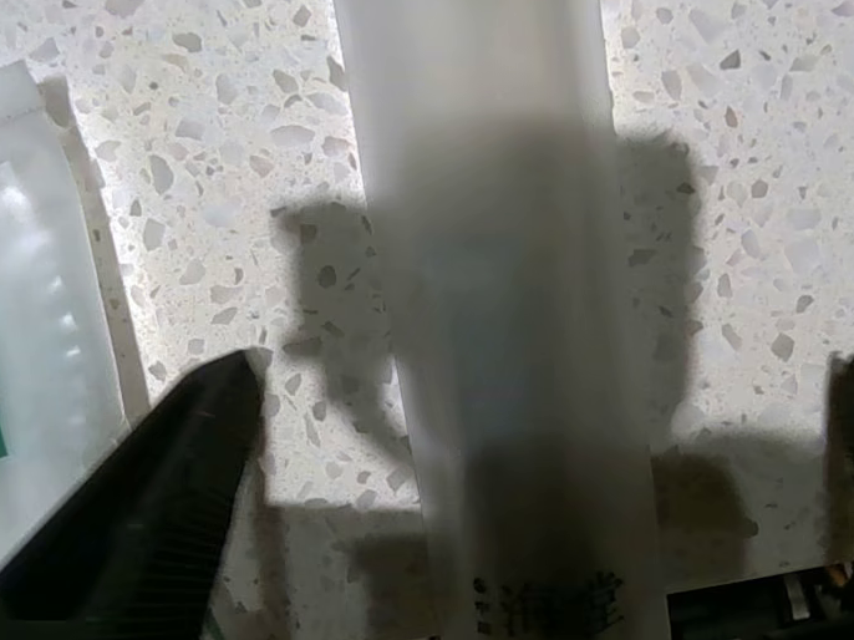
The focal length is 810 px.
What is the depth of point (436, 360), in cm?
12.2
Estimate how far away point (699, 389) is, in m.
0.130
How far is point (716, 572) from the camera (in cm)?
13.5
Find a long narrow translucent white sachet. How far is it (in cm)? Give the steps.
Location: (509, 377)
Edges: (397, 376), (637, 337)
Size in the image = sqrt((637 - 397)**2 + (376 - 337)**2) = 243 px
True size ~ 3.7 cm
Depth = focal length * true size / size in the image = 810 * 3.7 / 243 = 12.3 cm
